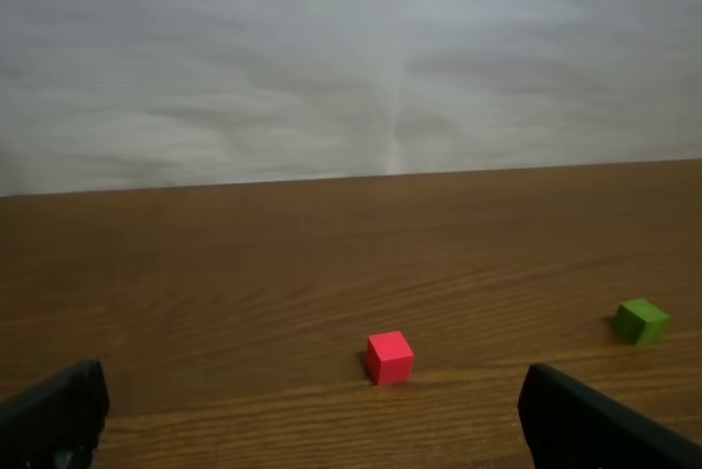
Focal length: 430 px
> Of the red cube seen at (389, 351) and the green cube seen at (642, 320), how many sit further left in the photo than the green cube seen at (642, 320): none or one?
one
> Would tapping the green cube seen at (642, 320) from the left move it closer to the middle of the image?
no
